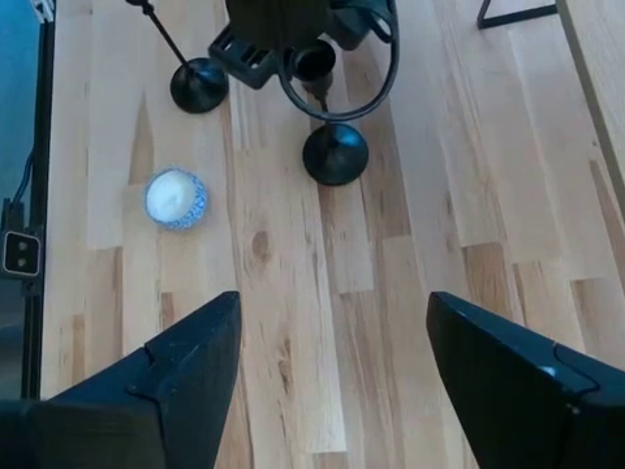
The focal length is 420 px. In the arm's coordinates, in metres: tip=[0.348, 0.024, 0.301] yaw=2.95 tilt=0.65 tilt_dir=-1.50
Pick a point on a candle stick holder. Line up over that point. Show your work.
Candle stick holder: at (199, 78)
Going straight down, the gripper lands at: (375, 341)
Gap right in the image ≈ -0.182 m
Gap up in the image ≈ 0.283 m
Image right, in the arm's axes = (cos(yaw), sin(yaw)) = (cos(2.95), sin(2.95)) = (-0.982, 0.190)
Image up, in the arm's axes = (-sin(yaw), cos(yaw)) = (-0.190, -0.982)
Move = gap right * image right + gap up * image up = -0.182 * (-0.982, 0.190) + 0.283 * (-0.190, -0.982) = (0.125, -0.312) m
Goal = tip + move = (0.348, 0.024) + (0.125, -0.312) = (0.473, -0.288) m
Distance to move = sqrt(0.125^2 + (-0.312)^2) = 0.336 m
Already lined up (within 0.02 m)? 0.336 >= 0.02, so no
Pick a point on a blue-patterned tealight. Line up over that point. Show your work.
Blue-patterned tealight: at (173, 190)
Going straight down, the gripper lands at: (375, 341)
Gap right in the image ≈ -0.199 m
Gap up in the image ≈ 0.150 m
Image right, in the arm's axes = (cos(yaw), sin(yaw)) = (cos(2.95), sin(2.95)) = (-0.982, 0.190)
Image up, in the arm's axes = (-sin(yaw), cos(yaw)) = (-0.190, -0.982)
Move = gap right * image right + gap up * image up = -0.199 * (-0.982, 0.190) + 0.150 * (-0.190, -0.982) = (0.167, -0.185) m
Goal = tip + move = (0.348, 0.024) + (0.167, -0.185) = (0.515, -0.161) m
Distance to move = sqrt(0.167^2 + (-0.185)^2) = 0.249 m
Already lined up (within 0.02 m)? 0.249 >= 0.02, so no
